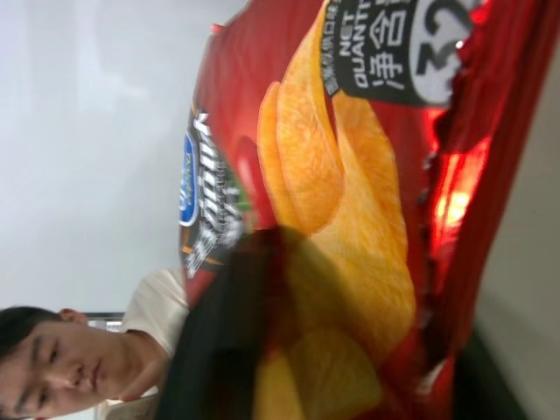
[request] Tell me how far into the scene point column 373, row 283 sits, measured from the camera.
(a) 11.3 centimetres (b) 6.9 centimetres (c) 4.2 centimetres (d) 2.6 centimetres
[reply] b
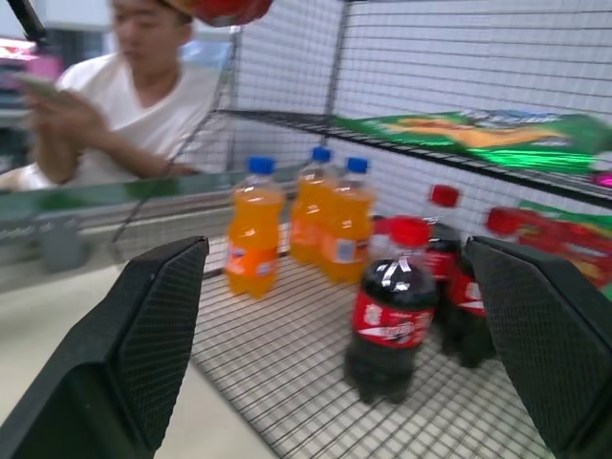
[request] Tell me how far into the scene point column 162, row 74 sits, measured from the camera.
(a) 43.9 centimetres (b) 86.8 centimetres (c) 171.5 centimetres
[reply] b
